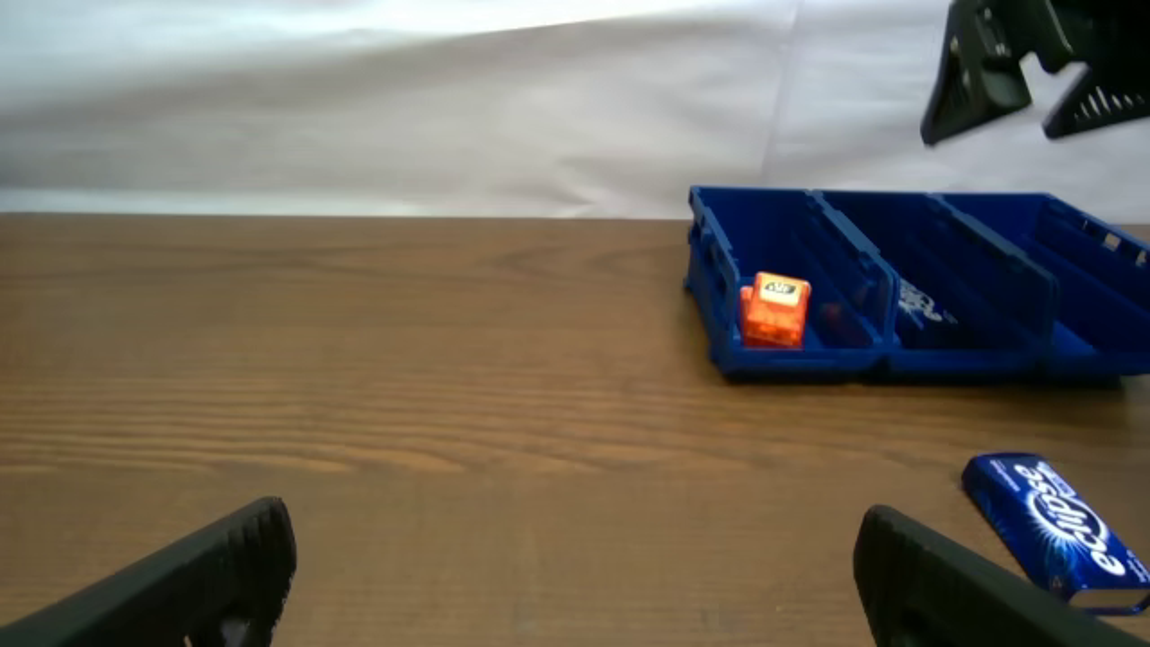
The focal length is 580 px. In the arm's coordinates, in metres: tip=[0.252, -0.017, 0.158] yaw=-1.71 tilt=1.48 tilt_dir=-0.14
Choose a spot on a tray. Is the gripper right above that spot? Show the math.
Tray: pixel (947, 297)
Going straight down, the gripper lands: below the image
Offset right in the image ≈ 0.271 m
Offset up in the image ≈ 0.335 m
Image right, in the arm's axes = (cos(yaw), sin(yaw)) = (cos(-1.71), sin(-1.71)) = (-0.139, -0.990)
Image up, in the arm's axes = (-sin(yaw), cos(yaw)) = (0.990, -0.139)
Move = offset right × image right + offset up × image up = 0.271 × (-0.139, -0.990) + 0.335 × (0.990, -0.139) = (0.294, -0.315) m
Target = tip + move = (0.252, -0.017) + (0.294, -0.315) = (0.546, -0.332) m
Length of the move = √(0.294² + (-0.315)²) = 0.431 m
Lined up (within 0.02 m)? 0.431 ≥ 0.02, so no
